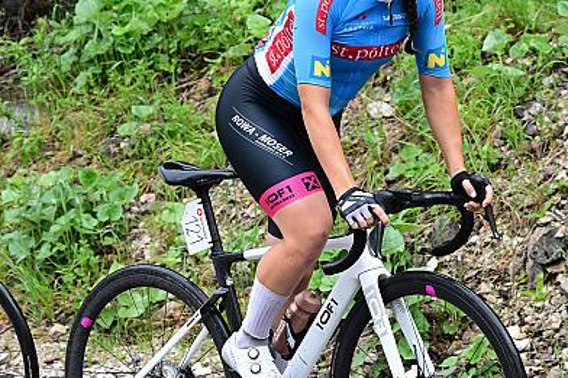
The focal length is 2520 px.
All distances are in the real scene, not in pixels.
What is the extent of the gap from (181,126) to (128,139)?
0.52m

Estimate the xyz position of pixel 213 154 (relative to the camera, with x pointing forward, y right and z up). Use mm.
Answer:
(16593, -462, 229)

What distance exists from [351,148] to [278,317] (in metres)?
6.64

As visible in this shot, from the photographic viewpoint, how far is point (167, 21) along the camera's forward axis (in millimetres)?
18767

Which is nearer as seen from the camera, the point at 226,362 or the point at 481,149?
the point at 226,362

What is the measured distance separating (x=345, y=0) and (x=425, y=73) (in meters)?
0.61

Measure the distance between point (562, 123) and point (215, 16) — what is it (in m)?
4.40

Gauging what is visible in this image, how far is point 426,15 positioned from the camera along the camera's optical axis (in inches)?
356

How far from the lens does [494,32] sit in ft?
54.3

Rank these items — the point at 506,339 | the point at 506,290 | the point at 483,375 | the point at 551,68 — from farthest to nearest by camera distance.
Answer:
the point at 551,68 > the point at 506,290 > the point at 483,375 > the point at 506,339

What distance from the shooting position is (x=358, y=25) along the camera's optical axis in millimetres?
8852

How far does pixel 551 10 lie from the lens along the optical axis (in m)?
16.8

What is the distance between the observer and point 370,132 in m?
15.7

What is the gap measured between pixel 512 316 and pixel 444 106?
408 cm

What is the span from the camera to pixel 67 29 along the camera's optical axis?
19.8 meters

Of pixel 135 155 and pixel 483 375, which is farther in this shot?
pixel 135 155

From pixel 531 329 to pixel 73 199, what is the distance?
4047mm

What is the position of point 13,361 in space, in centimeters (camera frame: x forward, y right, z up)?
(1363, -146, -93)

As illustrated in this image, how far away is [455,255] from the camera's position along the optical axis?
46.0ft

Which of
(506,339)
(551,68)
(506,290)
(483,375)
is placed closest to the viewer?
(506,339)

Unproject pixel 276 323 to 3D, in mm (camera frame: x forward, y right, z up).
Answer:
(9484, -30, -506)

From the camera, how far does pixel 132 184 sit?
53.9ft

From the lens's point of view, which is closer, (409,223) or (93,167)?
(409,223)
